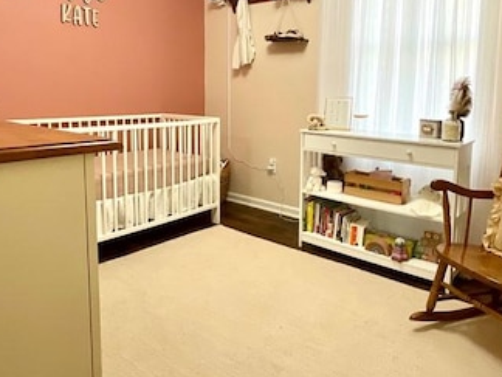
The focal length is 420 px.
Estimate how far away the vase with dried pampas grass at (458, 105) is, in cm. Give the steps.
Edge pixels: (467, 77), (449, 141)
True size ≈ 35.9 cm
Apparent size = √((467 − 449)² + (141 − 77)²) = 66 px
Depth = focal length × true size ÷ apparent size = 420 × 35.9 ÷ 66 = 228.5 cm
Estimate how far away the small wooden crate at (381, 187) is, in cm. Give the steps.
Edge pixels: (343, 177), (410, 191)
True size ≈ 40.9 cm
Apparent size = √((410 − 343)² + (191 − 177)²) = 68 px
Depth = focal length × true size ÷ apparent size = 420 × 40.9 ÷ 68 = 252.6 cm
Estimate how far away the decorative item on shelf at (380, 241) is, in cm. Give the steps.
Edge pixels: (363, 239), (392, 246)
True size ≈ 17.8 cm
Apparent size = √((392 − 363)² + (246 − 239)²) = 30 px
Depth = focal length × true size ÷ apparent size = 420 × 17.8 ÷ 30 = 249.2 cm
